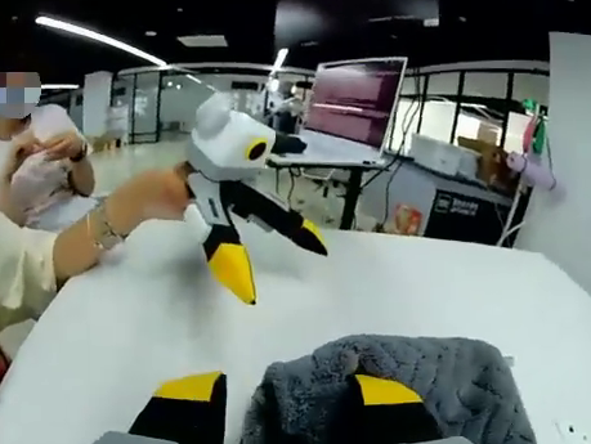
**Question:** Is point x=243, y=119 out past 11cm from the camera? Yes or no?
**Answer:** yes

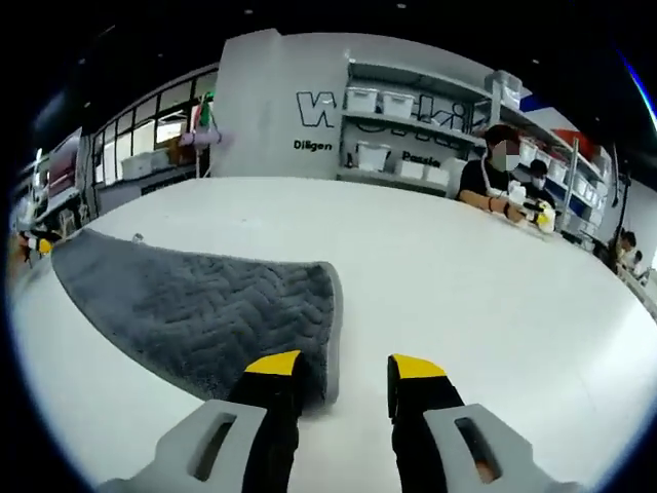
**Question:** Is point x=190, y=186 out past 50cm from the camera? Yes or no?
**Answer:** yes

